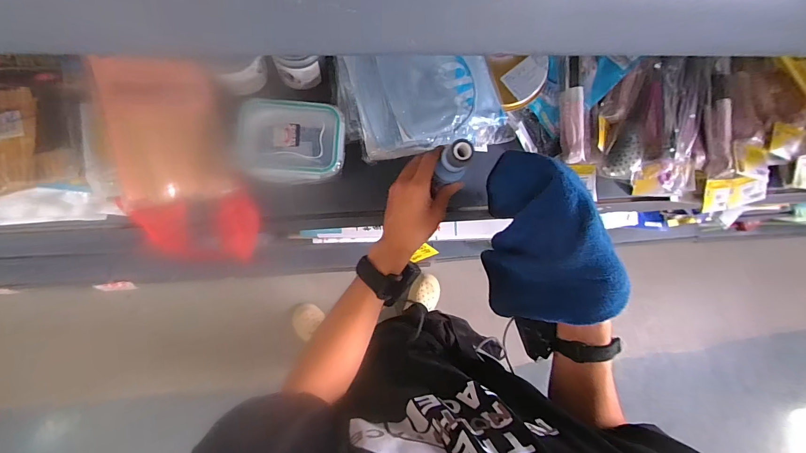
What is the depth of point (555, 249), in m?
0.389
